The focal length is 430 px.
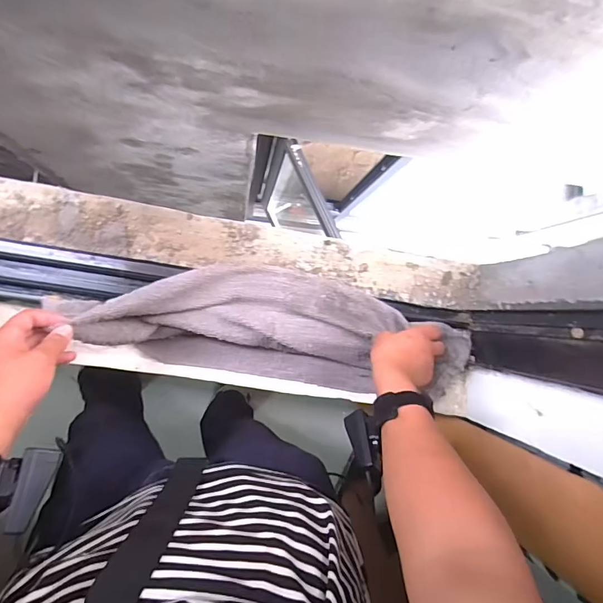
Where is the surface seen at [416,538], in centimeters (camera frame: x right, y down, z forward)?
(9.0, 18.6, 33.9)

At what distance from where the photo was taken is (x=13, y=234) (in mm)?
603

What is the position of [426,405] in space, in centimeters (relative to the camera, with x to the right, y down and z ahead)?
(13.5, 11.3, 46.7)

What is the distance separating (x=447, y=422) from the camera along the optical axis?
0.73 m

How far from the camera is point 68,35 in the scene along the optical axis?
1.08 m

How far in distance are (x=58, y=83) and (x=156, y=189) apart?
968 mm

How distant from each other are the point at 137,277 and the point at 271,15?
0.72m

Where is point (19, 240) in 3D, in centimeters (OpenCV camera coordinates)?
(-39.5, -8.5, 60.3)

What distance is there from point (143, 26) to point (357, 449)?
107.6 centimetres

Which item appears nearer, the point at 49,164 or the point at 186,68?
the point at 186,68

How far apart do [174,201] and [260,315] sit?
6.460ft

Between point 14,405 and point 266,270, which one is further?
point 266,270

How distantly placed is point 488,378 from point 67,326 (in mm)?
562

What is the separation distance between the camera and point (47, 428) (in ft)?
3.58

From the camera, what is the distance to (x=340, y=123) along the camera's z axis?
1.40m

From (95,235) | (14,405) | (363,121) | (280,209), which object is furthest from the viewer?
(280,209)

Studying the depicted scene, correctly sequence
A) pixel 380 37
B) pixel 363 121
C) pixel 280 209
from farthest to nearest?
pixel 280 209
pixel 363 121
pixel 380 37

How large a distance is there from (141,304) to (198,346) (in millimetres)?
138

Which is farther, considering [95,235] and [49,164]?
[49,164]

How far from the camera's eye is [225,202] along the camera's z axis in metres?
2.45

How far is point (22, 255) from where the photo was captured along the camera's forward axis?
57.9cm

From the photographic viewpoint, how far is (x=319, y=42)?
3.363ft

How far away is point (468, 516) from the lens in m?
0.33
